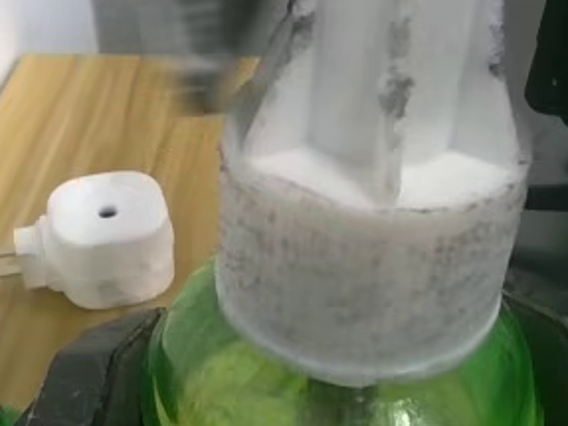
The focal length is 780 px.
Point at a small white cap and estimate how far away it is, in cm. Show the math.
Position in the image: (101, 246)
Opposite edges: (18, 255), (170, 230)
Apparent span = sqrt((170 - 18)^2 + (255 - 230)^2) = 154 px
Real span ≈ 6.7 cm
Depth = focal length * real span / apparent span = 780 * 6.7 / 154 = 33.9 cm
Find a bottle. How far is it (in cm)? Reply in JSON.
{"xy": [343, 423], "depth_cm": 6.6}
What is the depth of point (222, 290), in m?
0.070
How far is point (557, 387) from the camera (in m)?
0.076
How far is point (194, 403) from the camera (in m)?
0.071
